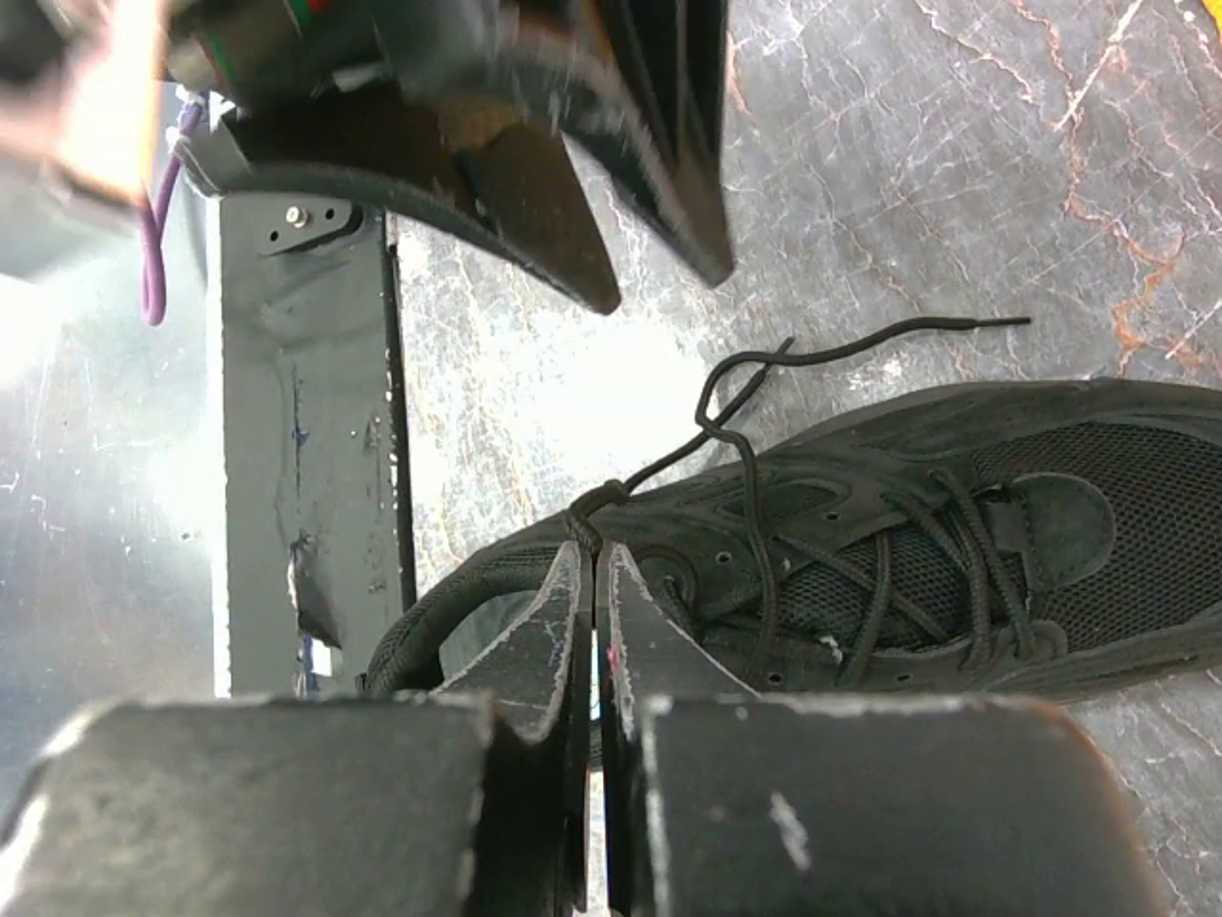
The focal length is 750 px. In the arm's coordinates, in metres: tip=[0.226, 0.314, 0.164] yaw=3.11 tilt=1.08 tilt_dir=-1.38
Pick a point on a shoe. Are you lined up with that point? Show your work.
Shoe: at (986, 535)
Spot straight below the gripper: (671, 569)
Gap right in the picture ≈ 0.075 m
Gap up in the picture ≈ 0.007 m
Picture right, in the arm's axes = (cos(yaw), sin(yaw)) = (cos(3.11), sin(3.11)) = (-1.000, 0.032)
Picture up, in the arm's axes = (-sin(yaw), cos(yaw)) = (-0.032, -1.000)
Move = gap right × picture right + gap up × picture up = 0.075 × (-1.000, 0.032) + 0.007 × (-0.032, -1.000) = (-0.075, -0.005) m
Goal = tip + move = (0.226, 0.314) + (-0.075, -0.005) = (0.151, 0.309) m
Length of the move = √((-0.075)² + (-0.005)²) = 0.075 m
Lined up (within 0.02 m)? 0.075 ≥ 0.02, so no
